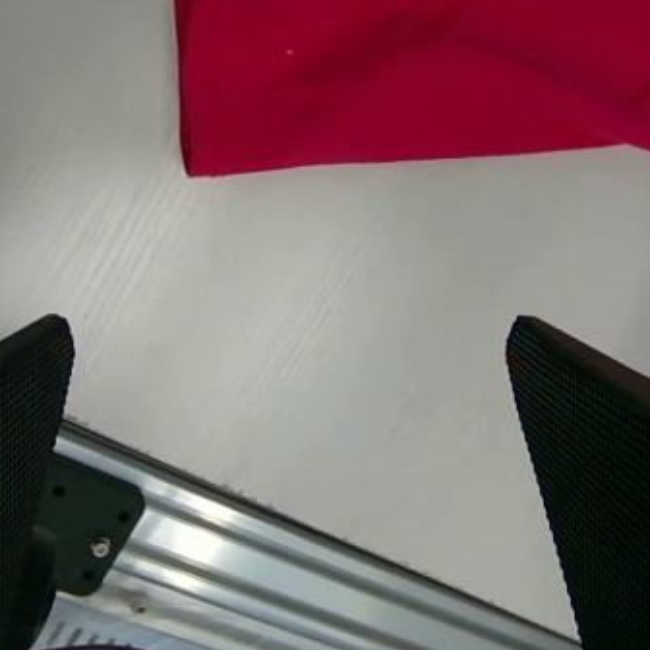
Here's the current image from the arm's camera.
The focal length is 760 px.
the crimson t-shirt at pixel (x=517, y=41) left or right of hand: Right
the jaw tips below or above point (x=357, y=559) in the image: Above
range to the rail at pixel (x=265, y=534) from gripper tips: 358 mm
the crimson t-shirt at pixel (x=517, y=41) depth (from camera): 437 mm
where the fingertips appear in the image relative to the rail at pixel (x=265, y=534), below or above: Above
